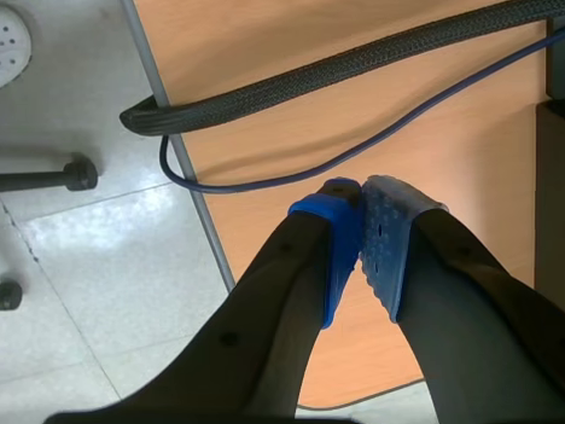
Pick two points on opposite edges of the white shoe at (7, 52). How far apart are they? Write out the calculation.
Actual size: about 13.2 cm
Opposite edges: (7, 7), (8, 82)
Apparent size = sqrt((8 - 7)^2 + (82 - 7)^2) = 75 px
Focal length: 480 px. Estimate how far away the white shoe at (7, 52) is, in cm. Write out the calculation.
Depth = focal length * actual size / apparent size = 480 * 13.2 / 75 = 84.5 cm
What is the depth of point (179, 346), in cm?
121.0
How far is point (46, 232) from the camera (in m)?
1.04
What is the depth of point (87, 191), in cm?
101.0
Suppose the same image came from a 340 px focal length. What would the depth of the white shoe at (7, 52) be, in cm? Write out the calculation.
Depth = focal length * actual size / apparent size = 340 * 13.2 / 75 = 59.8 cm
